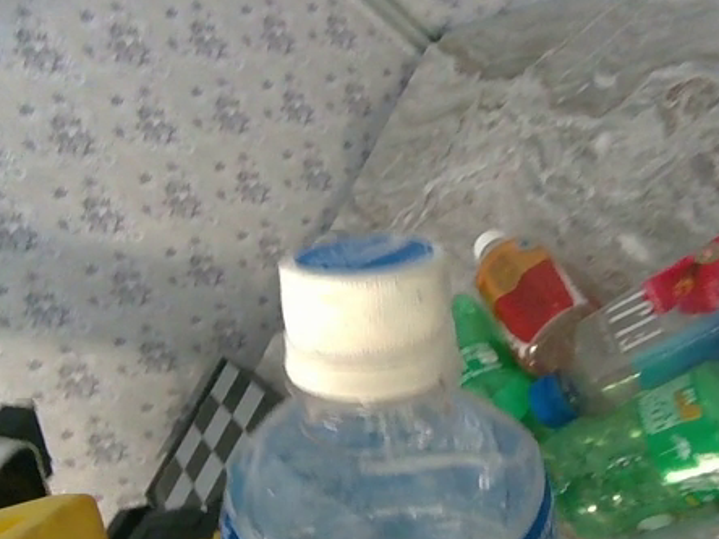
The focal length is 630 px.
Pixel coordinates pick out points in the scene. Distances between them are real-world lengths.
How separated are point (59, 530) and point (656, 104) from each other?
19.11 inches

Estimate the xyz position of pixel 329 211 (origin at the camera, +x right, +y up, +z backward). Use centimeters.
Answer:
(-3.8, 7.6, -84.0)

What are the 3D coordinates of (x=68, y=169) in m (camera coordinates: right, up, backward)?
(-0.302, 0.105, -0.686)

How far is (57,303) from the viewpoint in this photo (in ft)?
2.282

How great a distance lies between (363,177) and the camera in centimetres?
78.3

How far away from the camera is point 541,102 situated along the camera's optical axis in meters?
0.572

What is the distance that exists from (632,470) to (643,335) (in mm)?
71

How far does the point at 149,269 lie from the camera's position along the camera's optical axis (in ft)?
2.419

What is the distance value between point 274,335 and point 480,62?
41.5 cm

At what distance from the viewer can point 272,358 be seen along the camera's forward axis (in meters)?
0.742

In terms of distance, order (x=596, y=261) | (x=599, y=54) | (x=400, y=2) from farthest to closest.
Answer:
1. (x=400, y=2)
2. (x=599, y=54)
3. (x=596, y=261)

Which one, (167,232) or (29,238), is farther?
(167,232)

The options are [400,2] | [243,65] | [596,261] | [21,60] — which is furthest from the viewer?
[400,2]

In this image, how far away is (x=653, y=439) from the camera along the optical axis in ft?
0.916

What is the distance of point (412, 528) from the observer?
10.7 cm

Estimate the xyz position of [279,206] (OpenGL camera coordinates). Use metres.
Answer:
(-0.099, 0.079, -0.805)

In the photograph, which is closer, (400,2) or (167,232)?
(167,232)

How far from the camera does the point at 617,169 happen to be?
0.461m

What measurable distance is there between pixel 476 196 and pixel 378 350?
0.490 meters

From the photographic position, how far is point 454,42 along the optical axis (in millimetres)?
772

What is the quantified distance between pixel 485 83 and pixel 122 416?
1.807 ft

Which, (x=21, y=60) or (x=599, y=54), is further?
(x=21, y=60)

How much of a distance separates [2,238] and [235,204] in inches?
9.60
